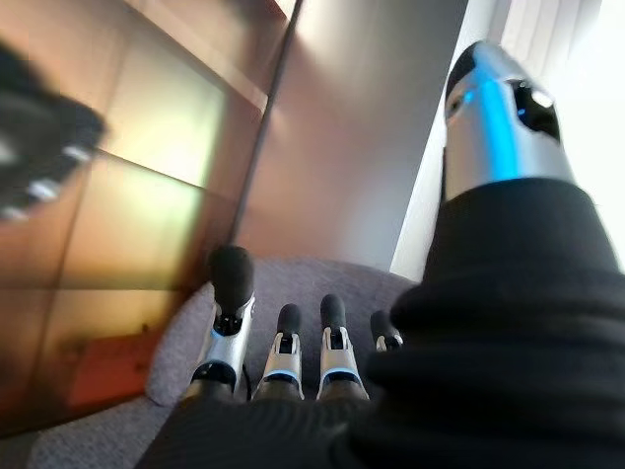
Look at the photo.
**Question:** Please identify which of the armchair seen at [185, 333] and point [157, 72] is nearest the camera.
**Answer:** the armchair seen at [185, 333]

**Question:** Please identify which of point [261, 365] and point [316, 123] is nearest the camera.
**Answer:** point [261, 365]

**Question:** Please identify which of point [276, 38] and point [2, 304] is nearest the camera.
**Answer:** point [2, 304]

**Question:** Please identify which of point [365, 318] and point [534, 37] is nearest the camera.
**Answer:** point [365, 318]

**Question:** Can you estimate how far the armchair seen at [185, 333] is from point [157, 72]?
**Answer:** about 89 cm

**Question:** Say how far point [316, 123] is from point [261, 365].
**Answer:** about 97 cm

